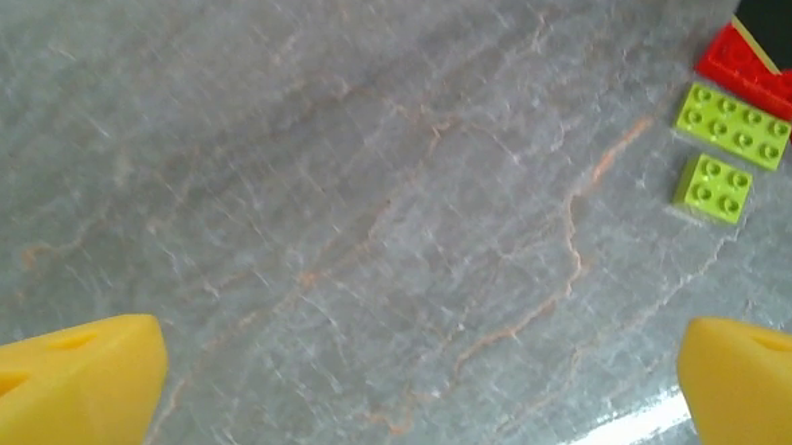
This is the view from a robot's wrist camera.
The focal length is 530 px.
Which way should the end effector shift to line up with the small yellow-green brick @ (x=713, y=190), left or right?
Right, I think.
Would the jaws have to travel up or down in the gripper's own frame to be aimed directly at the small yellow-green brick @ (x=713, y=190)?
Shift down.
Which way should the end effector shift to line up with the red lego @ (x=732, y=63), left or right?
Right, I think.
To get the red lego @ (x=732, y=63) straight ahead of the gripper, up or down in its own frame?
It's down in the gripper's frame.
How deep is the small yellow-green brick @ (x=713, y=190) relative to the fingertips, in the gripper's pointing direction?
198 mm from the fingertips.
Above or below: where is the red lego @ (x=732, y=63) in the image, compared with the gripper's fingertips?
In the image, the red lego @ (x=732, y=63) is above the gripper's fingertips.
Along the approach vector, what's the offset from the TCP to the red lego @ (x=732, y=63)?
That'd be 246 mm.
